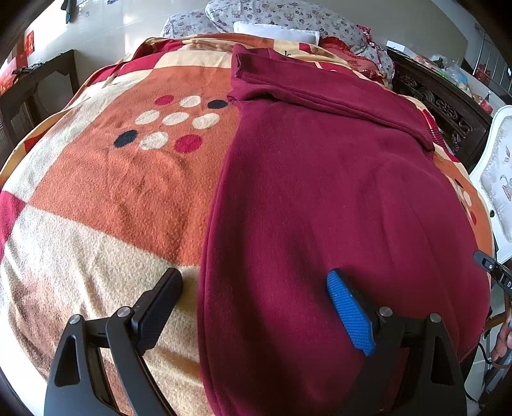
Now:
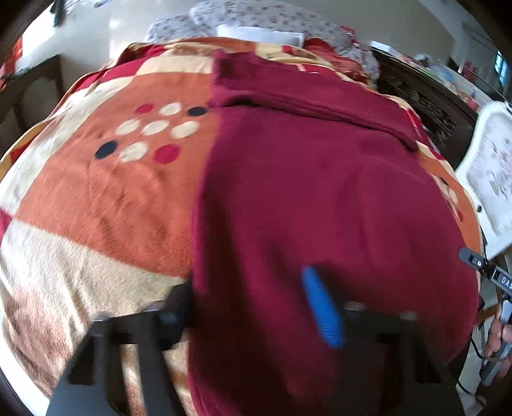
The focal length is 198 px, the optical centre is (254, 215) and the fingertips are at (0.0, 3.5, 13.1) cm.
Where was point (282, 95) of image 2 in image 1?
[301, 90]
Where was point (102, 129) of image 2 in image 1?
[121, 119]
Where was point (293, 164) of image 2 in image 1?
[314, 158]
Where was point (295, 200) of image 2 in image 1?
[316, 193]
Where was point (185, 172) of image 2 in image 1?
[207, 162]
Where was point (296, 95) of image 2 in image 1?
[315, 91]
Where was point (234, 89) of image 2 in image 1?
[254, 83]
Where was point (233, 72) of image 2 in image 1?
[252, 67]
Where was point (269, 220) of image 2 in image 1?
[290, 213]
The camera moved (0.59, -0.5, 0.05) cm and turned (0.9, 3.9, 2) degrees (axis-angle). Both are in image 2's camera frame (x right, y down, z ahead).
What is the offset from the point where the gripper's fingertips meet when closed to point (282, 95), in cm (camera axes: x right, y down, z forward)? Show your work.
Match in image 1: (301, 90)
Lens distortion: too large to triangulate
Depth by eye ≈ 23.4 cm
Right of the camera ≈ 3.7 cm
Down from the camera ≈ -16.6 cm
From the fingertips = (right, down, depth) - fingertips = (3.7, -16.6, 23.4) - (0.0, 3.5, 13.1) = (3.7, -20.1, 10.3) cm
Between the fingers? no
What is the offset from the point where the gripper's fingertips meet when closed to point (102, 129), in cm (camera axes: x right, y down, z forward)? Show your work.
Match in image 1: (121, 119)
Lens distortion: too large to triangulate
Depth by eye ≈ 18.3 cm
Right of the camera ≈ -20.1 cm
Down from the camera ≈ -11.3 cm
From the fingertips = (right, down, depth) - fingertips = (-20.1, -11.3, 18.3) - (0.0, 3.5, 13.1) = (-20.1, -14.8, 5.2) cm
Between the fingers? no
